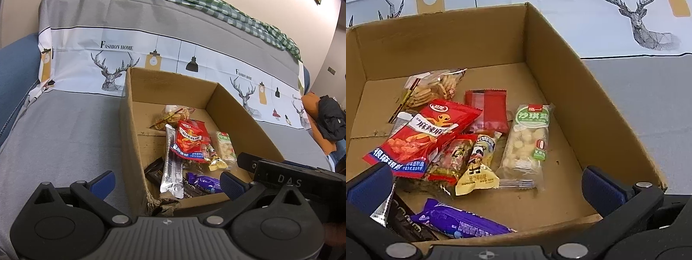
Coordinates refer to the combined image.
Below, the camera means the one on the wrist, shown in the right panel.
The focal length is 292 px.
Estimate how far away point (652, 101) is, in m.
0.413
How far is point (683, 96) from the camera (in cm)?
41.7
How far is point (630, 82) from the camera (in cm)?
46.1
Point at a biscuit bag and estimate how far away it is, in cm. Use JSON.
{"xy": [432, 88], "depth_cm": 35.5}
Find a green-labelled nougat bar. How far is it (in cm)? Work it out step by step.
Position in the image: (526, 143)
Edge pixels: (508, 143), (546, 148)
Apparent size = √((546 - 508)² + (148 - 143)²) = 38 px
Physical size ≈ 3.9 cm
Distance = focal length × physical size / apparent size = 292 × 3.9 / 38 = 30.0 cm
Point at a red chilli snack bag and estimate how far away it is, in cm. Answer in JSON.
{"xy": [428, 132], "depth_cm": 29.8}
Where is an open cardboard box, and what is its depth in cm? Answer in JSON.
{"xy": [591, 86], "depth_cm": 25.6}
